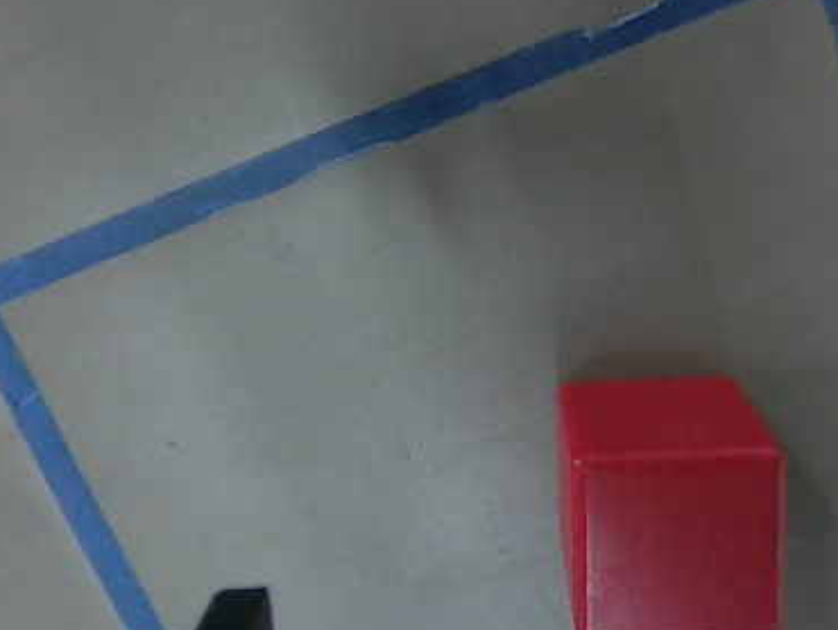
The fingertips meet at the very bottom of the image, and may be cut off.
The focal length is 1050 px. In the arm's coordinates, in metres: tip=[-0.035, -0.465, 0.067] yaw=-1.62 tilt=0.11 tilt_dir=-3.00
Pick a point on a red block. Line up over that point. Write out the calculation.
Red block: at (671, 463)
Going straight down, the gripper lands at: (557, 439)
Offset right in the image ≈ 0.023 m
Offset up in the image ≈ -0.001 m
Image right, in the arm's axes = (cos(yaw), sin(yaw)) = (cos(-1.62), sin(-1.62)) = (-0.049, -0.999)
Image up, in the arm's axes = (-sin(yaw), cos(yaw)) = (0.999, -0.049)
Move = offset right × image right + offset up × image up = 0.023 × (-0.049, -0.999) + (-0.001) × (0.999, -0.049) = (-0.002, -0.023) m
New position = tip + move = (-0.035, -0.465) + (-0.002, -0.023) = (-0.037, -0.488) m
Length of the move = √((-0.002)² + (-0.023)²) = 0.023 m
Lined up already (within 0.02 m)? 0.023 ≥ 0.02, so no
